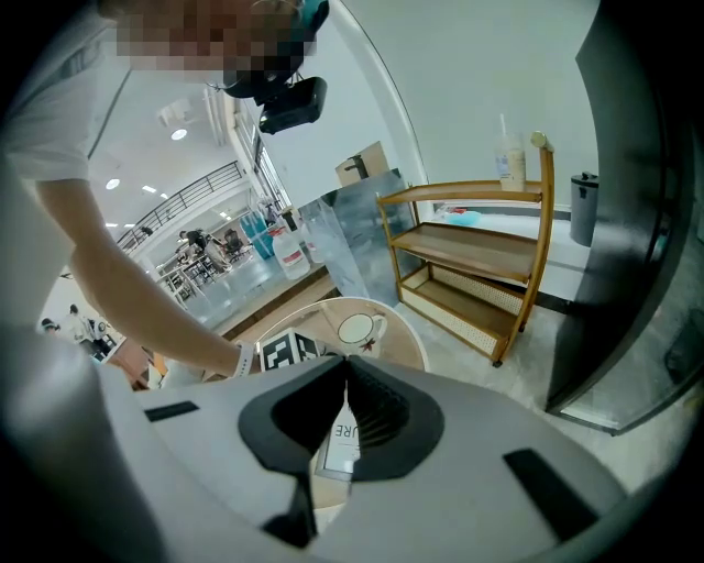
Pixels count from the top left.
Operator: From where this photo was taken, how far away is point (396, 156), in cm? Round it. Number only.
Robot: 82
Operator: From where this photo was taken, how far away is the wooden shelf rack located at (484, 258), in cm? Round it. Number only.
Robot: 46
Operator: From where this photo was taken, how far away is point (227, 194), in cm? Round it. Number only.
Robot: 478
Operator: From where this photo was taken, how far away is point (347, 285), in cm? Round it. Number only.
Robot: 113
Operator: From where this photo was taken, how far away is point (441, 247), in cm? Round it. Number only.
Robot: 62
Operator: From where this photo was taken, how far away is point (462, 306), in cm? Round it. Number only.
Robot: 80
